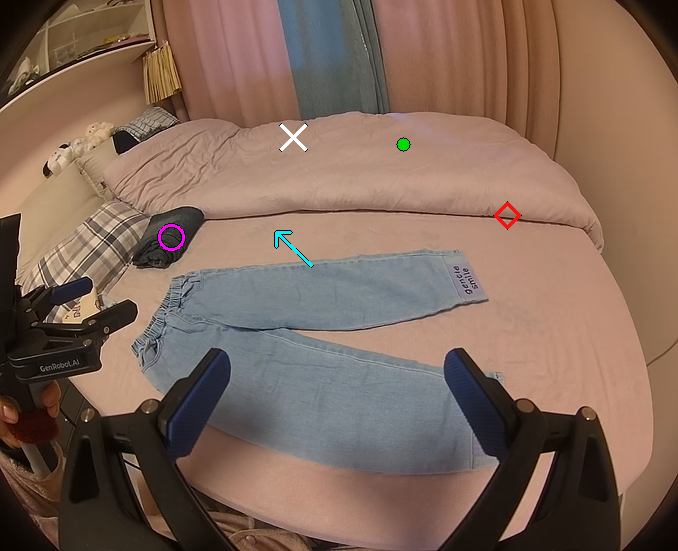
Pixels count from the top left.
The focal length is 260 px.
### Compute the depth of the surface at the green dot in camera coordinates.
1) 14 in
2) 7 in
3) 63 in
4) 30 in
4)

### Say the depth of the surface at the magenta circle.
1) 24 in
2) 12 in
1)

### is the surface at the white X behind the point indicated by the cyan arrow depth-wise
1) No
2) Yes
2)

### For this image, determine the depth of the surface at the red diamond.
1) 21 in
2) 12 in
1)

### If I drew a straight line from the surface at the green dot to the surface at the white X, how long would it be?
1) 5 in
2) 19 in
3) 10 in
2)

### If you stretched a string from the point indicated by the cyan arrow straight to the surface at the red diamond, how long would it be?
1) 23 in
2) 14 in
1)

